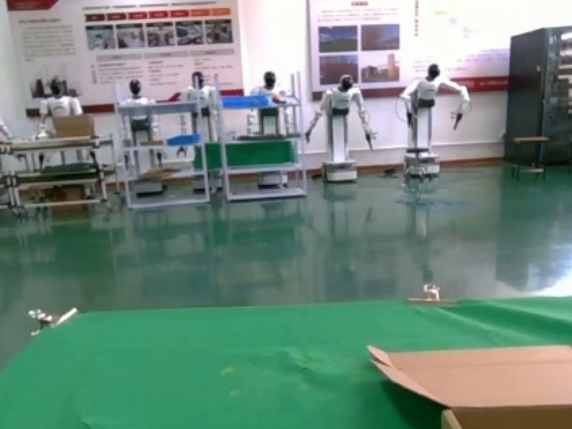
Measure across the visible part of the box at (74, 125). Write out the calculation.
Physical size ≈ 36.7 cm
Opposite edges: (54, 127), (93, 125)
Size in the image = √((93 - 54)² + (127 - 125)²) = 39 px
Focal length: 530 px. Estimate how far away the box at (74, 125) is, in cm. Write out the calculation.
Distance = focal length · physical size / size in the image = 530 · 36.7 / 39 = 498.7 cm
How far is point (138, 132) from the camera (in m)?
5.241
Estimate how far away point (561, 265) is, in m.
3.090
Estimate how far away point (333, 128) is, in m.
5.671
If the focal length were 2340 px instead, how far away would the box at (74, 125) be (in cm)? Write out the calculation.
Distance = focal length · physical size / size in the image = 2340 · 36.7 / 39 = 2202.0 cm
